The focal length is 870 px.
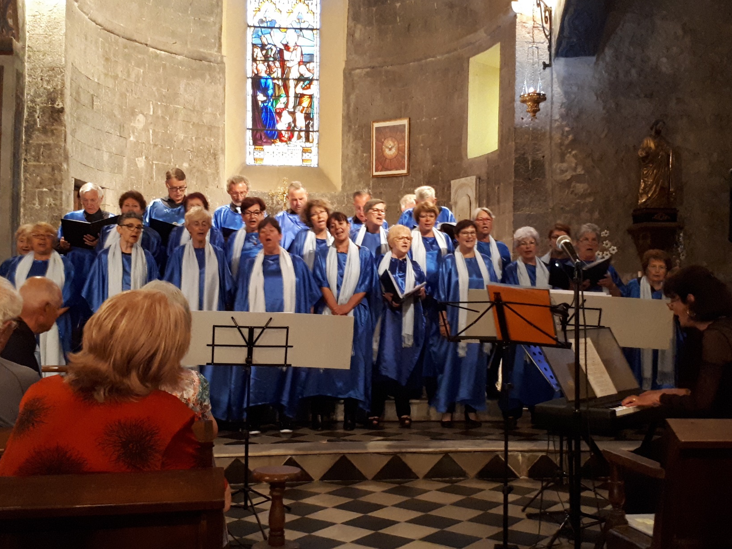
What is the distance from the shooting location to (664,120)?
11.6 metres

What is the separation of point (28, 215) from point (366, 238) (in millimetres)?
4778

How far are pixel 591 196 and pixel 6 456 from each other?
10066 mm

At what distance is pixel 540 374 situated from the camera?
7.52 metres

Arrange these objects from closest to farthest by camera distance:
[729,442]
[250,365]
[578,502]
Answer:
1. [729,442]
2. [578,502]
3. [250,365]

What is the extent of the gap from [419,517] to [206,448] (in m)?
3.03

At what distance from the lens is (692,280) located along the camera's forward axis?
388cm

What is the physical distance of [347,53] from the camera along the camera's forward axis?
47.3 feet

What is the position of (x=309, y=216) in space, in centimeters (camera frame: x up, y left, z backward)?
(51, 50, -760)

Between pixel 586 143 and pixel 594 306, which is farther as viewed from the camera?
pixel 586 143

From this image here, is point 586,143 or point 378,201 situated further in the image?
point 586,143

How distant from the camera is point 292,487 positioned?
5863 millimetres

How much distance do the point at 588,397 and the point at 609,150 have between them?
7.90 meters

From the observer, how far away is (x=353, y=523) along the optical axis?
5012 mm

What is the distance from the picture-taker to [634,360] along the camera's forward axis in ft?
24.7

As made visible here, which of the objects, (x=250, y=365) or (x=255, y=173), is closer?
(x=250, y=365)

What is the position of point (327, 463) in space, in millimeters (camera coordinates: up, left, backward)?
(-1301, 269, -5986)

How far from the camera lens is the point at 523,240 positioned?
24.7 ft

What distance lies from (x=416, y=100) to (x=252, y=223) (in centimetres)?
700

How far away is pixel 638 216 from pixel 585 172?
0.88 meters

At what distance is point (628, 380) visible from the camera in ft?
13.6

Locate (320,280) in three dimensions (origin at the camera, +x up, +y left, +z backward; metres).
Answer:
(-0.05, 0.38, -7.20)

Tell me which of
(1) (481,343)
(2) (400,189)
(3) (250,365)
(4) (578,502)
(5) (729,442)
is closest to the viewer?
(5) (729,442)
